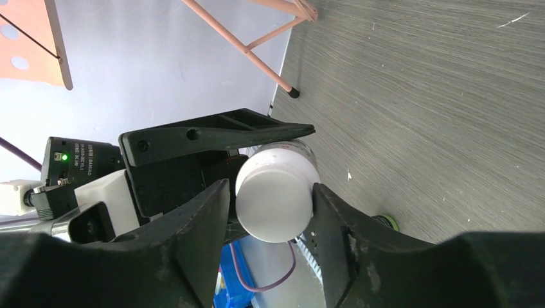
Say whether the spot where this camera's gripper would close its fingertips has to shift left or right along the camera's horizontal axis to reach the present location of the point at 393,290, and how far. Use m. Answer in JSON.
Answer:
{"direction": "right", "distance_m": 0.026}

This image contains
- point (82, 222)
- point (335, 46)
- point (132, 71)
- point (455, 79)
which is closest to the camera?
point (82, 222)

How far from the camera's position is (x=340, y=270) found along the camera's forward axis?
0.082 m

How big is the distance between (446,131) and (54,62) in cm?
52.7

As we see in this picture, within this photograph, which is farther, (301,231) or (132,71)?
(132,71)

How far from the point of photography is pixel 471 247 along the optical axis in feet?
0.110

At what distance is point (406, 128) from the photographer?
38.6 centimetres

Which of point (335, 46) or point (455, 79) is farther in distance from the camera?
point (335, 46)

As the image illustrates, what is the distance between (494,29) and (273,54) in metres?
0.471

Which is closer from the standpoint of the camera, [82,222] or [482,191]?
[82,222]

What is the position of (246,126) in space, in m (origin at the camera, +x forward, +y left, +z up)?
(0.203, 0.020, 0.021)

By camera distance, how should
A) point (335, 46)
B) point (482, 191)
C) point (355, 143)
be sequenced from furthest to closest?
1. point (335, 46)
2. point (355, 143)
3. point (482, 191)

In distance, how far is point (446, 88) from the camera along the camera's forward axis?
1.099 feet

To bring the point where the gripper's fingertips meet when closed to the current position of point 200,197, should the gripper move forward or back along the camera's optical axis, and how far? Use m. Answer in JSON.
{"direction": "back", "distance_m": 0.034}

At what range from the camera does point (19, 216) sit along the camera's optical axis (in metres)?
0.160

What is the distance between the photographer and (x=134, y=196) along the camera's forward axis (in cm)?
19.9

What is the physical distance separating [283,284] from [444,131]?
0.547m

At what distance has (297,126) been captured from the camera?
19.4 cm

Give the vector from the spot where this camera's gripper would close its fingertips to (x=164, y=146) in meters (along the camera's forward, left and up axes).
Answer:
(0.035, 0.070, 0.022)

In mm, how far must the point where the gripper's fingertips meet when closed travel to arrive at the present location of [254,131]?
52

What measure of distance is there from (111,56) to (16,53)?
226 mm

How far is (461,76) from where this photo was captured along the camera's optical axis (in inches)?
12.60

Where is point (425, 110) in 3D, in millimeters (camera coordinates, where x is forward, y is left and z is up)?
(360, -198, 59)

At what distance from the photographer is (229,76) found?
729mm

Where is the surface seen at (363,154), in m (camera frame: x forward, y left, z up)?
(0.458, -0.147, 0.001)

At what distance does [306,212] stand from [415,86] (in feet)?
1.031

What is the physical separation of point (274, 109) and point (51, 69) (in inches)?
18.25
